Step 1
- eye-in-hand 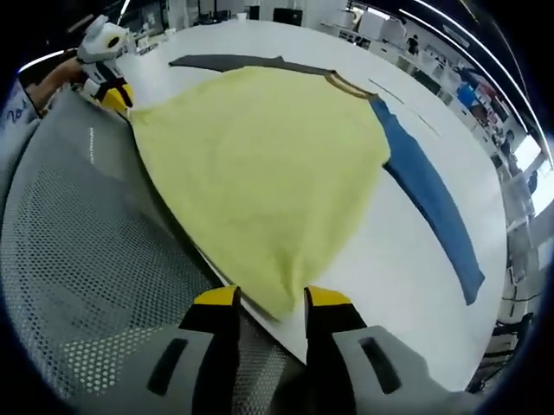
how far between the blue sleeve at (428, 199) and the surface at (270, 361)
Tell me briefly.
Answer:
Somewhere around 29.7cm.
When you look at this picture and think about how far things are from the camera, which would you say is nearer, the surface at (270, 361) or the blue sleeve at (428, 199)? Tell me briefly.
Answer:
I'd say the surface at (270, 361).
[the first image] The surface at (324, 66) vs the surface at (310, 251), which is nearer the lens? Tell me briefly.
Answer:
It's the surface at (310, 251).
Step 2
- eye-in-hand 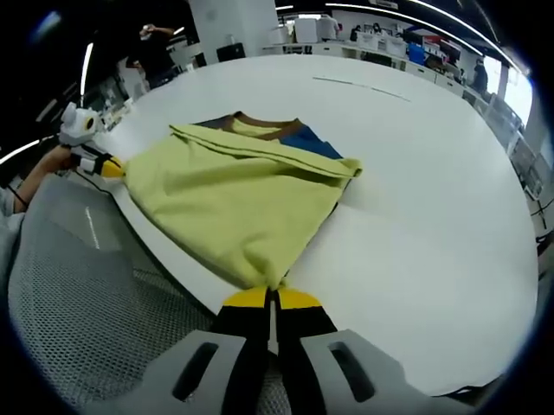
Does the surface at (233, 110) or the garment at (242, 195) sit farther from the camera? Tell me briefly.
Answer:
The surface at (233, 110) is further.
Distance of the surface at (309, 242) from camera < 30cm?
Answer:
Yep.
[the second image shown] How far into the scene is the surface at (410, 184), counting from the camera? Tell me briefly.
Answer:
17.2cm from the camera.
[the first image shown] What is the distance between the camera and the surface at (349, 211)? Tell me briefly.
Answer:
That's 18.6cm.
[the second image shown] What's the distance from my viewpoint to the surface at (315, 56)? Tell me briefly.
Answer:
The depth is 73.1cm.
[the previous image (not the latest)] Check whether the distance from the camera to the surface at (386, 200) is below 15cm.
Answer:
Nope.
